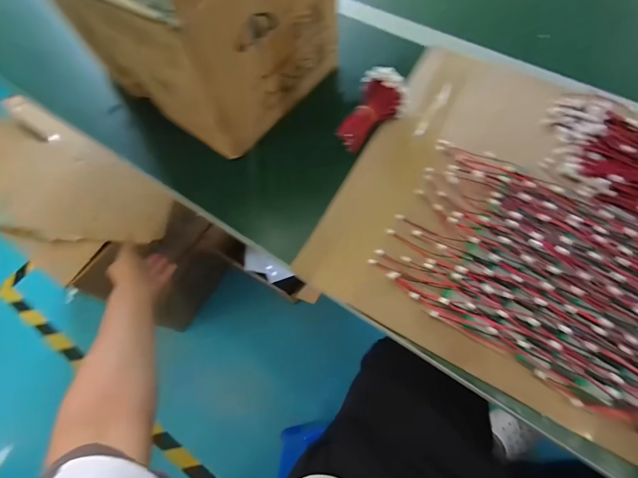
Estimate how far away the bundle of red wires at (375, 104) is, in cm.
41.6
